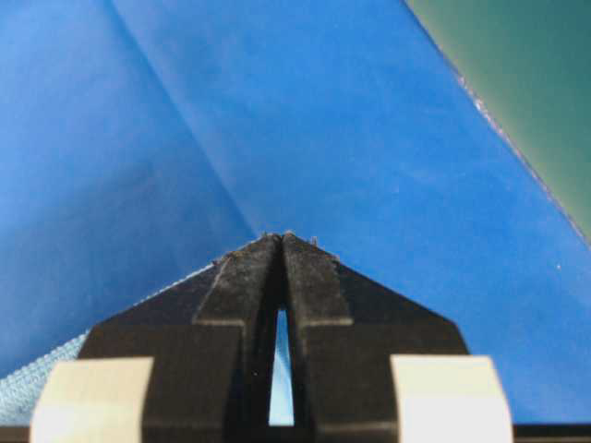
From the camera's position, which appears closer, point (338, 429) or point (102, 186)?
point (338, 429)

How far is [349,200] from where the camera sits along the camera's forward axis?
0.350 m

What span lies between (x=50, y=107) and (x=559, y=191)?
30.8 cm

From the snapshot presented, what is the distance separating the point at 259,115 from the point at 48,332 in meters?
0.171

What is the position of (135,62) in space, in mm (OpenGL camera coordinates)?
(-96, 103, -367)

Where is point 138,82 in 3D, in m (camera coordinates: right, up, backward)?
(-0.093, 0.089, -0.363)

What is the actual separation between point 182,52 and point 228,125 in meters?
0.058

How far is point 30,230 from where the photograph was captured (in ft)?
1.083

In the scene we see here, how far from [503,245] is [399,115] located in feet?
0.328

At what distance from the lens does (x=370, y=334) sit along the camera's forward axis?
0.084 m

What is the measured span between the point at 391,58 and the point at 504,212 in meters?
0.121

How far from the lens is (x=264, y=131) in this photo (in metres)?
0.360

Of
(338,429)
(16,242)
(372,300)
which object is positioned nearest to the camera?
(338,429)

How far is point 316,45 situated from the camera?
0.383 meters

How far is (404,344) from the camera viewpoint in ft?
0.267

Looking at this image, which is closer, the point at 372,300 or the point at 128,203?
the point at 372,300

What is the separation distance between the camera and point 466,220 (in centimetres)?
35.2

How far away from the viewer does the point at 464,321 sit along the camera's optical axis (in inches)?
13.08

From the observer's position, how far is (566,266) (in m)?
0.347

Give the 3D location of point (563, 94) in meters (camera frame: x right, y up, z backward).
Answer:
(0.176, 0.088, -0.387)

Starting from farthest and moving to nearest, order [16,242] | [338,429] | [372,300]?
[16,242]
[372,300]
[338,429]

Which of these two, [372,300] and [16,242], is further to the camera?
[16,242]

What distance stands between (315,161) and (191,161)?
73 millimetres
